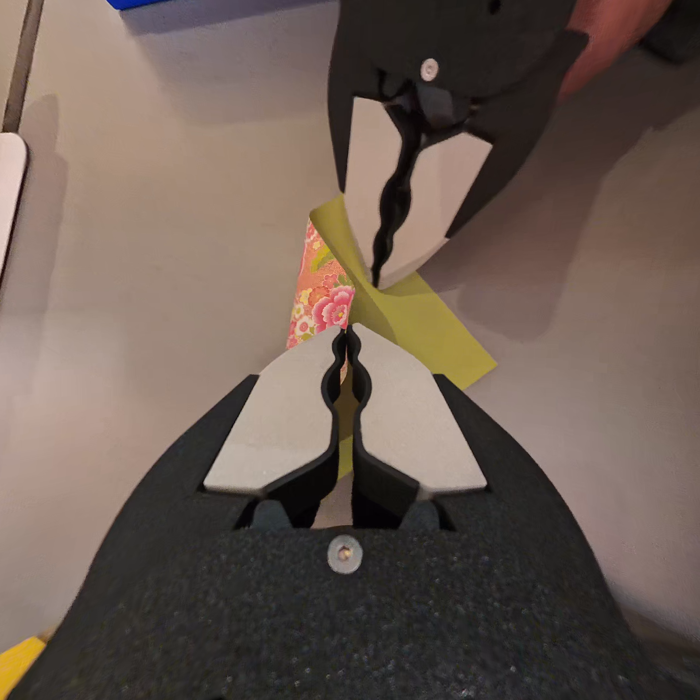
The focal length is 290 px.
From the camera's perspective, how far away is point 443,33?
0.328 ft

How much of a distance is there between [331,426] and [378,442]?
0.013 metres

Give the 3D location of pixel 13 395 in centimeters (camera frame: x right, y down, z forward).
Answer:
(-30.4, 4.1, 26.6)

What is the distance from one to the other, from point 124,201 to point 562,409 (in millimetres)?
362

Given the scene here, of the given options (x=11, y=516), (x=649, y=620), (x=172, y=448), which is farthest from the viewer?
(x=11, y=516)

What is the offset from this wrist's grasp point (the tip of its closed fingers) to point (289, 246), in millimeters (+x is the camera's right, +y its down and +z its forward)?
(-42, -65, 69)

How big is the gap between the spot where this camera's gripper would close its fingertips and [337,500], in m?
0.116

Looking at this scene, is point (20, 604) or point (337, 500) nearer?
point (337, 500)

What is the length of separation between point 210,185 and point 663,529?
1.176 ft

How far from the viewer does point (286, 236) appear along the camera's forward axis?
214 mm

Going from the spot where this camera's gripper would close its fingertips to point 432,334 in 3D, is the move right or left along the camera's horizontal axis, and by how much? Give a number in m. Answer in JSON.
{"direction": "right", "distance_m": 0.053}

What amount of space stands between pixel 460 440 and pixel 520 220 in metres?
0.163

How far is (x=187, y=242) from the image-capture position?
9.20 inches

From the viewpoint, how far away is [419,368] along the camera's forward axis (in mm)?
97

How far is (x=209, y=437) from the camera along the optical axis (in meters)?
0.074

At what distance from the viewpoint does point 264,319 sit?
21.3cm

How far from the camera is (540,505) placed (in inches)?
2.35

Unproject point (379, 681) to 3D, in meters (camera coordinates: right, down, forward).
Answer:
(0.004, 0.042, 0.037)

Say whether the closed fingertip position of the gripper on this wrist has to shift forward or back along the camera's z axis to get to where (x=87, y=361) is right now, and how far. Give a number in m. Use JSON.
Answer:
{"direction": "forward", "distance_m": 0.105}

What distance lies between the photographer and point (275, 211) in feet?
0.713

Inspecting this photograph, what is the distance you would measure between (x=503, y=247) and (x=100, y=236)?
0.322 m

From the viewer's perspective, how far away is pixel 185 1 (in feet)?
0.833

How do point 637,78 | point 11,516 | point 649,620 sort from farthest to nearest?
point 11,516 > point 637,78 > point 649,620

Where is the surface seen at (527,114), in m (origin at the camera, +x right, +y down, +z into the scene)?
(0.063, -0.083, 0.104)

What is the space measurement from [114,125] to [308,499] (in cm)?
36.5

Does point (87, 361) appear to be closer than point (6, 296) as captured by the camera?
Yes

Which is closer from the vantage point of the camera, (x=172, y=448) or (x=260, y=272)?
(x=172, y=448)
